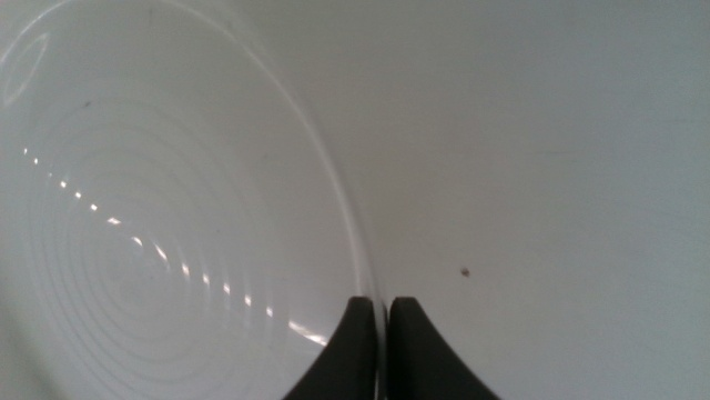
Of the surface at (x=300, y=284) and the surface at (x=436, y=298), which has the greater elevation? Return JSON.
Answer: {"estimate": "surface at (x=300, y=284)"}
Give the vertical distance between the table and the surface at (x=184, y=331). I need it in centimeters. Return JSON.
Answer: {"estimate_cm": 4.5}
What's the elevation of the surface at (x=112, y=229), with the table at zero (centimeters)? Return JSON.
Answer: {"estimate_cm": 5.0}
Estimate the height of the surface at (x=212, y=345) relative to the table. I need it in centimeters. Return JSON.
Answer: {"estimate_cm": 4.4}
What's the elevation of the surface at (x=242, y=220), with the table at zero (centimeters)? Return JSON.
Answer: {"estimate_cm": 4.2}
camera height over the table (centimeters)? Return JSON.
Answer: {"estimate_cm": 19.7}
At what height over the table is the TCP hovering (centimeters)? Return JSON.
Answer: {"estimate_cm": 8.3}
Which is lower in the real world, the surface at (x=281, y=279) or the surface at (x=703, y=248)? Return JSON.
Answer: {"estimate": "surface at (x=703, y=248)"}
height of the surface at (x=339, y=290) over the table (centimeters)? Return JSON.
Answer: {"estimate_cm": 3.1}
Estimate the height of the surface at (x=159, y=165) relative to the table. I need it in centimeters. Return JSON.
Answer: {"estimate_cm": 5.1}
